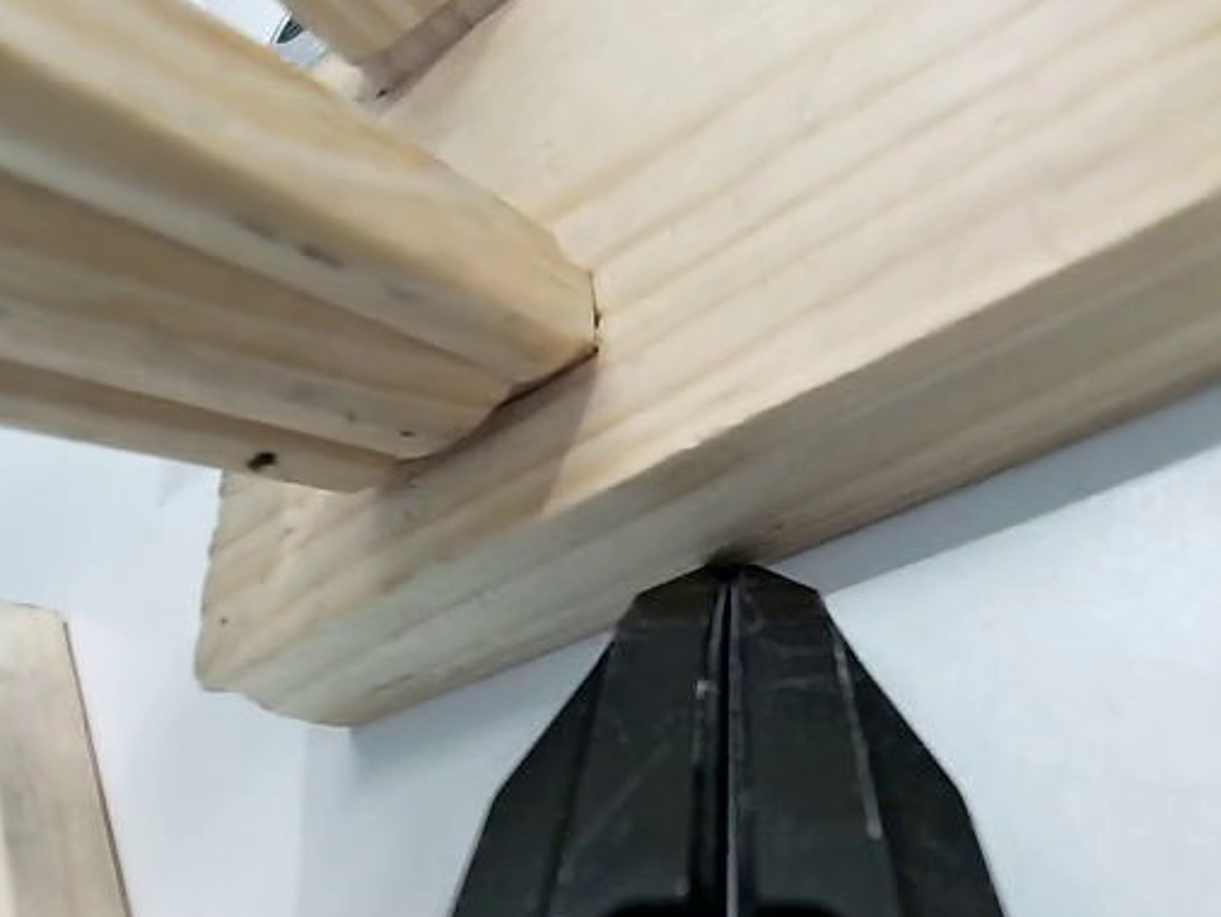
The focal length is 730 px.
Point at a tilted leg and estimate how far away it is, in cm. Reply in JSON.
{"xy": [201, 271], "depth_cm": 6.1}
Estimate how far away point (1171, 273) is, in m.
0.064
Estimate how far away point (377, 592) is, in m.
0.093
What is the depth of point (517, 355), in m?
0.082
